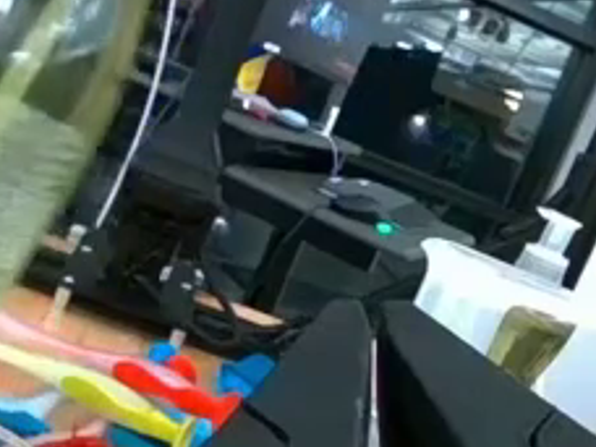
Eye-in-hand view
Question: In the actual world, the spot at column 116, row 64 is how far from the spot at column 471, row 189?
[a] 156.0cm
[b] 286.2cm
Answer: b

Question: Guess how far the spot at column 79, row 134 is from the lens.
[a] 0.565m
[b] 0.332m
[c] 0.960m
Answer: b

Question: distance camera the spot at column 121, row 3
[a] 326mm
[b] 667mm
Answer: a

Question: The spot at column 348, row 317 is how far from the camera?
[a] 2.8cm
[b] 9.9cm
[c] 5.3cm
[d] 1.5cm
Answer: b

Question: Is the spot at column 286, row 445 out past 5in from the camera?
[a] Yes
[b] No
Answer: b

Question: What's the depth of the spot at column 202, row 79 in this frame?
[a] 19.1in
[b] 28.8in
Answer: b

